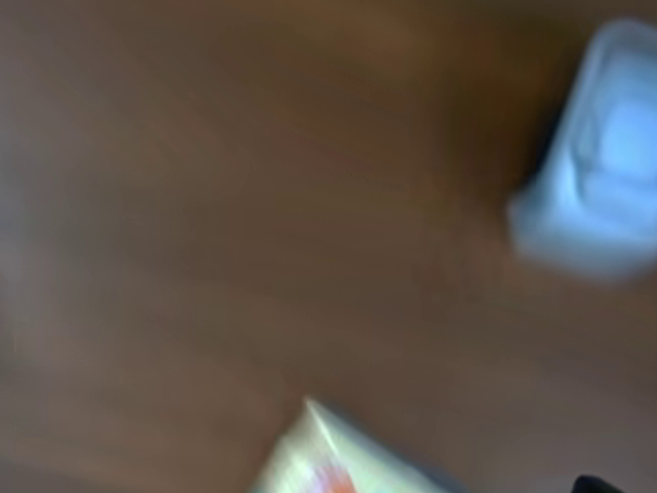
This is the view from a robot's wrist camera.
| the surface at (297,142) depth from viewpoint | 45.5 centimetres |
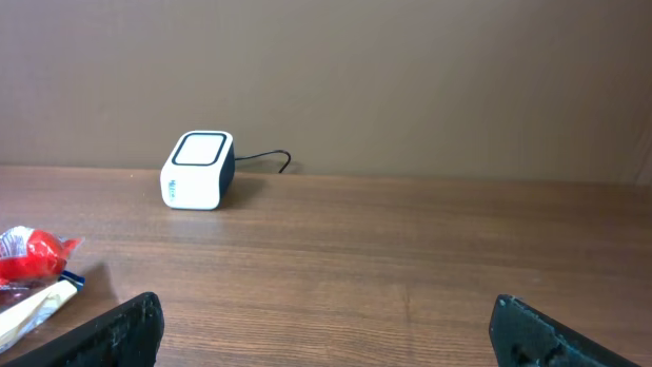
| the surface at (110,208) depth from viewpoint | 51.6 centimetres |
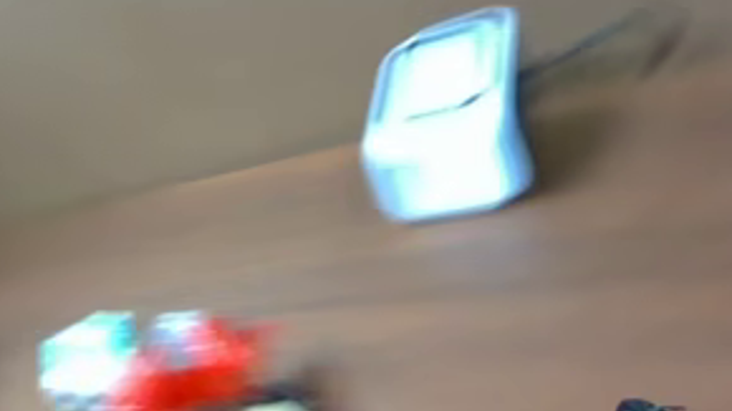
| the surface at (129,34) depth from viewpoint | 75.5 centimetres |
